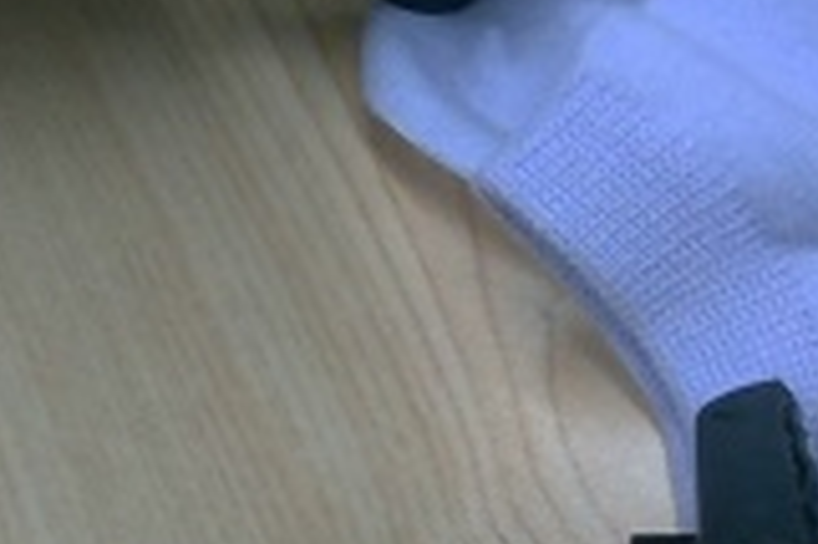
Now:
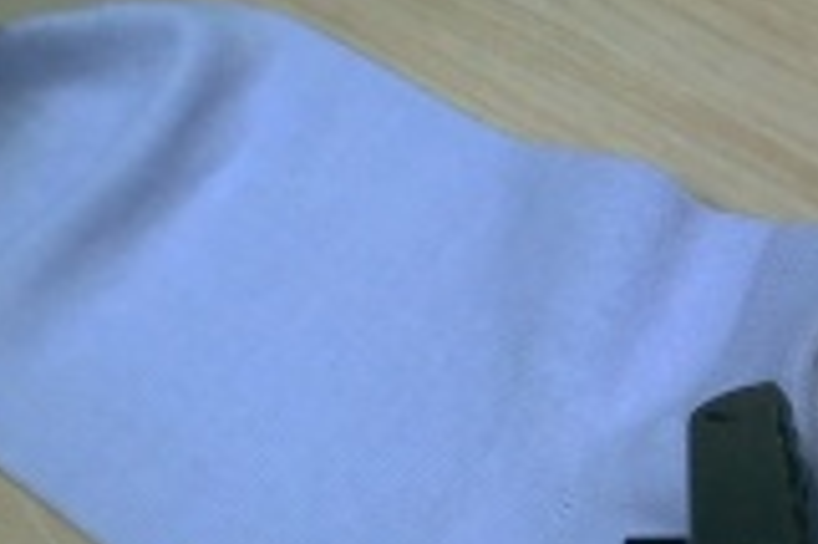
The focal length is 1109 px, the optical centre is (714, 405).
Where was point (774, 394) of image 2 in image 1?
moved
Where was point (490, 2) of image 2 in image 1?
out of view
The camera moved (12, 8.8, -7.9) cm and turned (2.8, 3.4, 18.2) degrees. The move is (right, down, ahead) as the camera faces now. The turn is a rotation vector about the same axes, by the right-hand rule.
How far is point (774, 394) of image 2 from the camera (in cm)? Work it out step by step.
Same point in image 1: it moved, so can't triangulate
Estimated depth ≈ 10.4 cm
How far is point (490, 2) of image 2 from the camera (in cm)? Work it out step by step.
Same point in image 1: out of view, so can't triangulate
Estimated depth ≈ 18.5 cm
